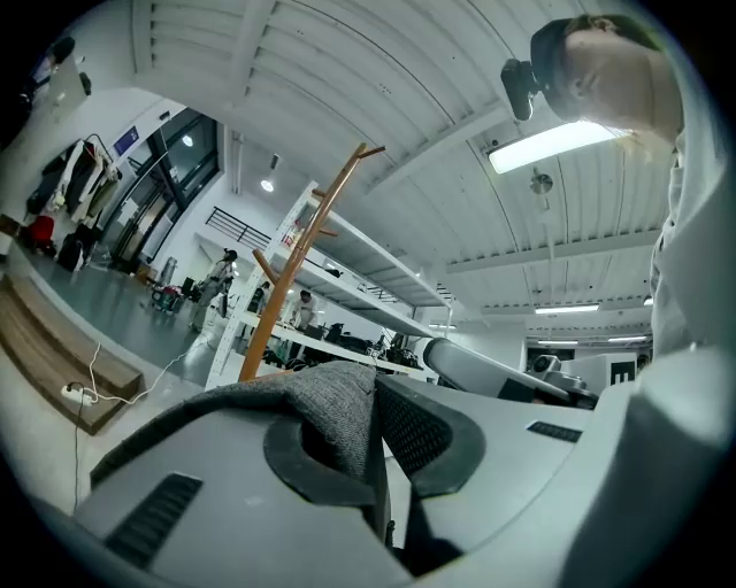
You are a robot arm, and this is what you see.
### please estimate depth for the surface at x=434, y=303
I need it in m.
Approx. 2.023 m

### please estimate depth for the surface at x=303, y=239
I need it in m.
Approx. 0.369 m

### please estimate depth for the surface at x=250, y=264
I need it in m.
Approx. 5.333 m

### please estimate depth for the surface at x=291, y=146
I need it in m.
Approx. 1.383 m

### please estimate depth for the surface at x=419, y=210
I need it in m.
Approx. 2.050 m

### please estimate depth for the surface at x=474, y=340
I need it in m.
Approx. 4.793 m

